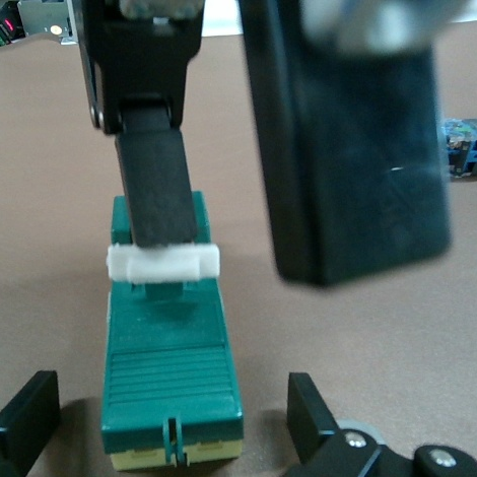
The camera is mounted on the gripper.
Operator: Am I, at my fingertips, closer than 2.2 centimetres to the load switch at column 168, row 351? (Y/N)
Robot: N
